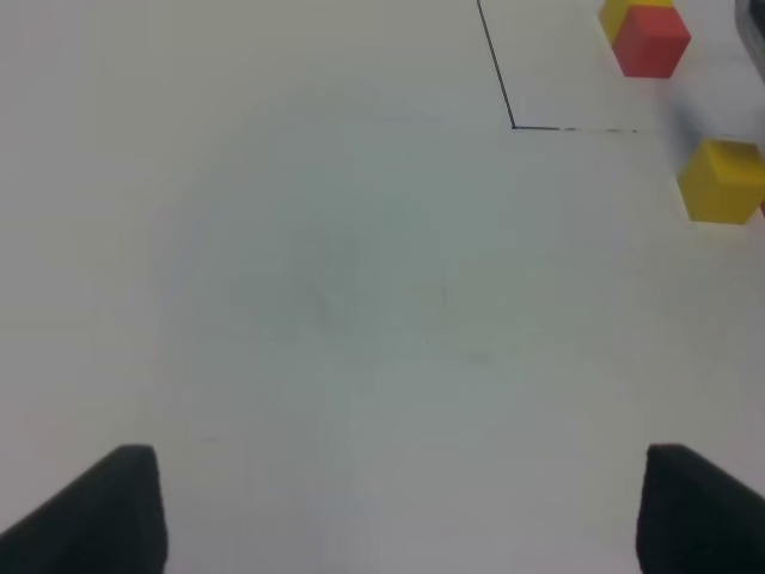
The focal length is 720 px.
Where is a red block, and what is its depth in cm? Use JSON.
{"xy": [652, 41], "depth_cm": 56.9}
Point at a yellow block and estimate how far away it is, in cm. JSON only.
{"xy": [721, 182], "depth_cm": 47.9}
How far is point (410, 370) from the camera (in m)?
0.403
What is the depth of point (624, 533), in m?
0.362
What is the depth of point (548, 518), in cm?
36.2
